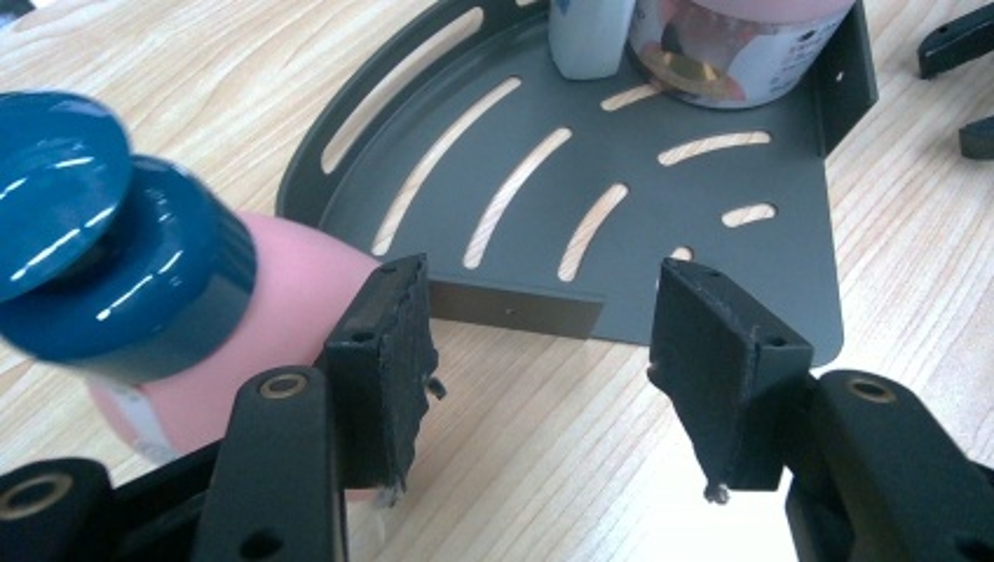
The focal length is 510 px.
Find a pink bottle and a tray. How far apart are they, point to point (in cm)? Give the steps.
Pink bottle: pixel (174, 296), depth ≈ 7.9 cm
Tray: pixel (547, 179), depth ≈ 23.5 cm
Gap in the image plane ≈ 8.9 cm
Depth gap = 23.5 − 7.9 = 15.6 cm
Distance = √(gap in the image plane² + depth gap²) = √(8.9² + 15.6²) = 18.0 cm
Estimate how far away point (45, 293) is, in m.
0.072
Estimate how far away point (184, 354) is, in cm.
8.7
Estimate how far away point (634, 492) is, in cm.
18.2
